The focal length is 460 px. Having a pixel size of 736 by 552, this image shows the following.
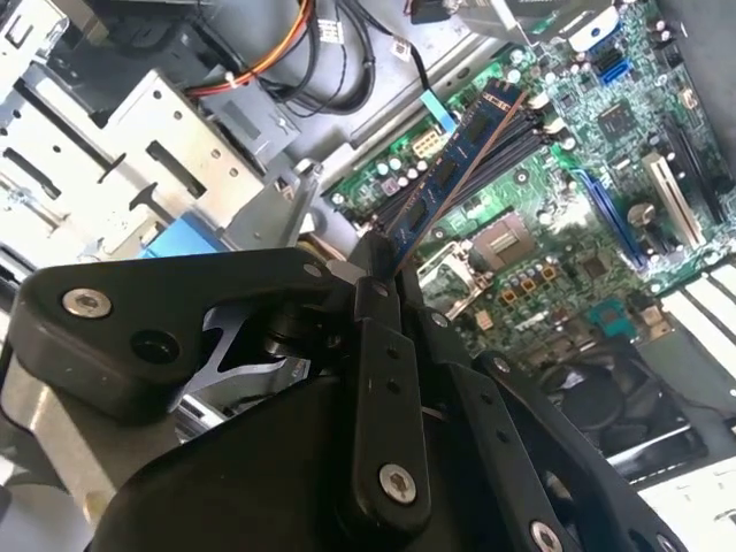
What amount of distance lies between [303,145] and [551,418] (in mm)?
290

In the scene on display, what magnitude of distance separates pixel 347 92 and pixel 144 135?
0.576 feet

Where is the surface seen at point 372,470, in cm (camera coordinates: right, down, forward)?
(0.1, 2.7, 6.3)

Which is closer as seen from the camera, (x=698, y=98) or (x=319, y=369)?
(x=319, y=369)

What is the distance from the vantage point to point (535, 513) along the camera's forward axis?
0.07 m

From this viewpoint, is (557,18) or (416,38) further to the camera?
(416,38)

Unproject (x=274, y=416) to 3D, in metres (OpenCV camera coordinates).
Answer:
(-0.015, 0.023, 0.073)

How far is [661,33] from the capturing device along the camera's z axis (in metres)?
0.28

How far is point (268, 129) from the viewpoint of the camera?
28.5 centimetres

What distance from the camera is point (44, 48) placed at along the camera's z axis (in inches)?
6.77

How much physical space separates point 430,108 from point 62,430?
0.935 ft

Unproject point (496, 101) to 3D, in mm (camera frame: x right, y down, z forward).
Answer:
(37, -49, 128)

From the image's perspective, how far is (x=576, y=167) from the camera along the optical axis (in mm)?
332

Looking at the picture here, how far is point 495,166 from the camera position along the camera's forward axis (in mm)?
328

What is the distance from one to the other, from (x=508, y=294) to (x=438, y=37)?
0.682 feet

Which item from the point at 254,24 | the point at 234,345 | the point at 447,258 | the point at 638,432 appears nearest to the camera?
the point at 234,345

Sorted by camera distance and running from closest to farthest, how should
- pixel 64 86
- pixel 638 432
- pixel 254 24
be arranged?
1. pixel 64 86
2. pixel 638 432
3. pixel 254 24

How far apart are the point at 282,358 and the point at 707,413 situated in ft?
1.01

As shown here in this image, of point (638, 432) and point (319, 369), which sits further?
point (638, 432)

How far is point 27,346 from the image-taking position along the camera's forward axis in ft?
0.21

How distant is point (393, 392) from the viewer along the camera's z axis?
81 mm

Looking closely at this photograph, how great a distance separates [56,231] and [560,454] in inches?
8.84

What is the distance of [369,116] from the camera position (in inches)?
13.14
